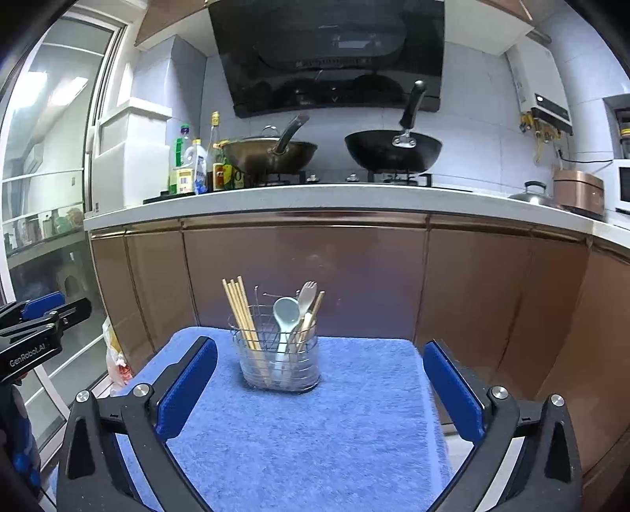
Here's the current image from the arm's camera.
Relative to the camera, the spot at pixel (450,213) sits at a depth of seventeen inches.
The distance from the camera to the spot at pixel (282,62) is twenty-six inches.
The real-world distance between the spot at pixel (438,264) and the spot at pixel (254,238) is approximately fifteen inches.
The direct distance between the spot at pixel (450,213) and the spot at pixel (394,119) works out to twenty-six inches.
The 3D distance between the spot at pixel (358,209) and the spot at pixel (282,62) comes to twenty-nine inches.
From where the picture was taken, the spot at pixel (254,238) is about twenty inches away.
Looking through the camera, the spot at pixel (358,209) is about eighteen inches away.
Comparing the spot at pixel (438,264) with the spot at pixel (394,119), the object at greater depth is the spot at pixel (394,119).
